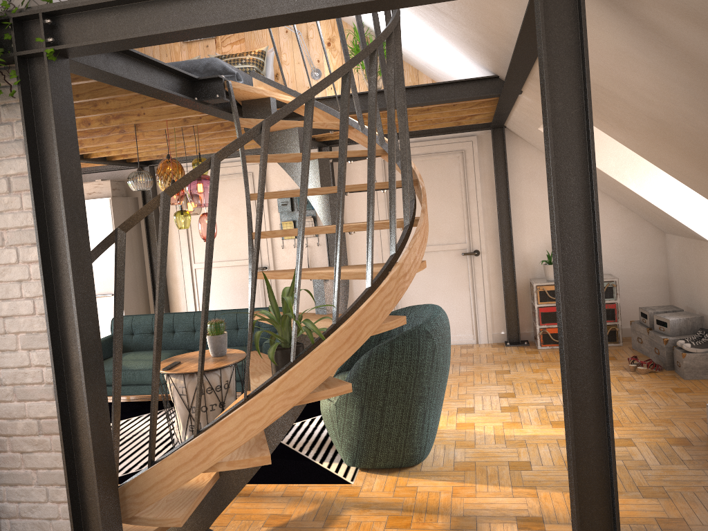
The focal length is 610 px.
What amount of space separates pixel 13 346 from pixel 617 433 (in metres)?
3.63

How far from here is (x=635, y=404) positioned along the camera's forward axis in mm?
4571

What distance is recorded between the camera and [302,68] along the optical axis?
22.9 ft

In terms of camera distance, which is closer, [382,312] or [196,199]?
[382,312]

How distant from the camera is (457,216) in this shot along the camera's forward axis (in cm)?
680

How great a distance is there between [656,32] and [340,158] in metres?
1.35

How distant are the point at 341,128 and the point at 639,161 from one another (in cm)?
350

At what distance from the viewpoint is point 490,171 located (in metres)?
6.71

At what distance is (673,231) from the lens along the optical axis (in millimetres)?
5969

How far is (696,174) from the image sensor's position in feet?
11.3

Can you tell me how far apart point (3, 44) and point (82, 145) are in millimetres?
3086

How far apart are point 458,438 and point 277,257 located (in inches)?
142

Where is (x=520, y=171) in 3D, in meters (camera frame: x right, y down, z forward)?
(1.81, -0.73, 6.65)

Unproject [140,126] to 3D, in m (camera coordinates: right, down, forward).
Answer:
(-1.63, -0.86, 4.67)

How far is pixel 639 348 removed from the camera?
19.5 feet

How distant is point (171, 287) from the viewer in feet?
24.7

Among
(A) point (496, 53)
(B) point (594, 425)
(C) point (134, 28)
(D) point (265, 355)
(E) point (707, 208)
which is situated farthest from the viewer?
(E) point (707, 208)

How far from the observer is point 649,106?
285 centimetres

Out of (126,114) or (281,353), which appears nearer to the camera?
(281,353)

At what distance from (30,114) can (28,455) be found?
139 centimetres

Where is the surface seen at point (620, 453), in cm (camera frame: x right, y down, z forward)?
(164, 132, 378)

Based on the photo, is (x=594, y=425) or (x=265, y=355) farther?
(x=265, y=355)

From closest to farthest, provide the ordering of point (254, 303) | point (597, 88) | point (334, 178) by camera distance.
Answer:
point (254, 303) → point (597, 88) → point (334, 178)
